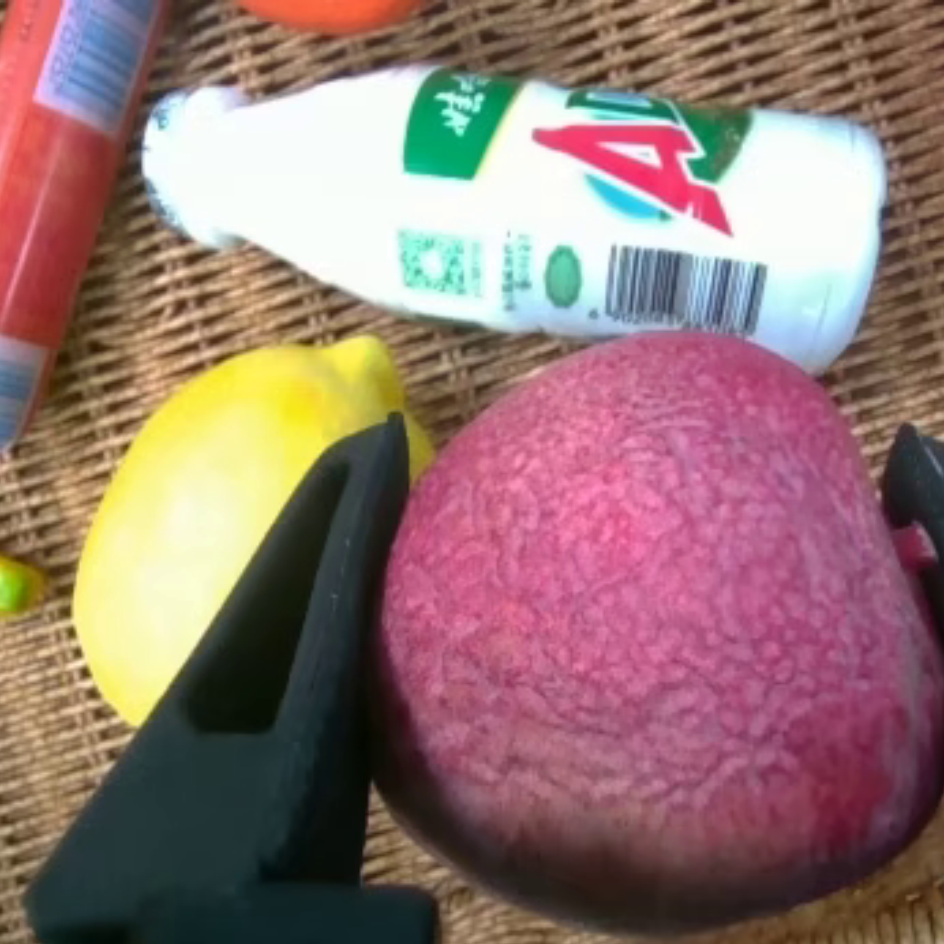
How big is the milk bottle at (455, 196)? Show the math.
Actual size ~ 14.7 cm
Edges: (142, 154), (878, 253)
Size in pixels = sqrt((878 - 142)**2 + (253 - 154)**2) = 743 px
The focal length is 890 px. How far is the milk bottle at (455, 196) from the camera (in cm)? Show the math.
Depth = focal length * actual size / size in pixels = 890 * 14.7 / 743 = 17.6 cm
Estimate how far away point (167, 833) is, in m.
0.07
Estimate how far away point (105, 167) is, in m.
0.20
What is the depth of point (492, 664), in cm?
9.0
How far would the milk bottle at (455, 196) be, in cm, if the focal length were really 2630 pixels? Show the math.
Depth = focal length * actual size / size in pixels = 2630 * 14.7 / 743 = 52.0 cm
